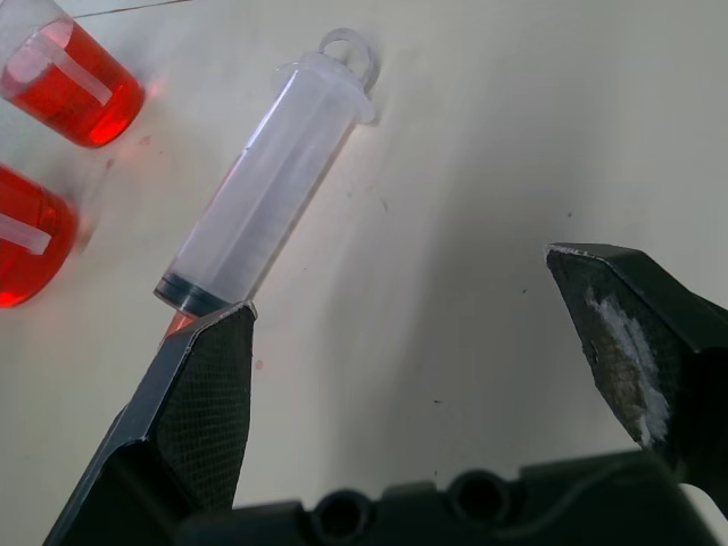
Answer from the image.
How far away from the viewer does the syringe at (270, 192) sit?
188mm
Depth estimate for the surface at (639, 165), please.
153mm
how far is the syringe at (270, 192) from the surface at (407, 380) in real life
96mm
Identify whichever of the surface at (198, 371) and the surface at (407, 380) lies farther from the camera.
the surface at (407, 380)
Find which of the surface at (333, 182) and the surface at (683, 367) lies farther from the camera.
the surface at (333, 182)
